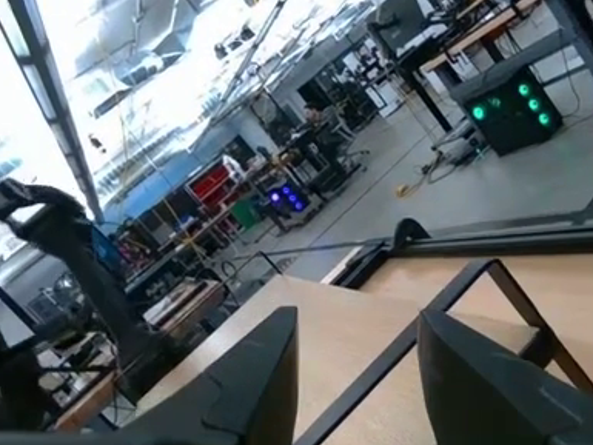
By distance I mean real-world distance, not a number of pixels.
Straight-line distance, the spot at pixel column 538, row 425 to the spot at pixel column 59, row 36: 425 cm.
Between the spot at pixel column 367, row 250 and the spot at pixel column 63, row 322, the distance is 52 cm.
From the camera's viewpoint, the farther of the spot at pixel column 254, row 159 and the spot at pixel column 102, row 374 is the spot at pixel column 254, row 159.
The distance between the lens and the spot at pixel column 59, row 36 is 370 cm.
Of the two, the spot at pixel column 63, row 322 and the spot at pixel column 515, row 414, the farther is the spot at pixel column 63, row 322.
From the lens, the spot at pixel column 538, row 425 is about 6 cm away.
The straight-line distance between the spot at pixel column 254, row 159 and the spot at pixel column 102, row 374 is 328 cm.
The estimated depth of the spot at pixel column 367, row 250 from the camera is 86 cm.
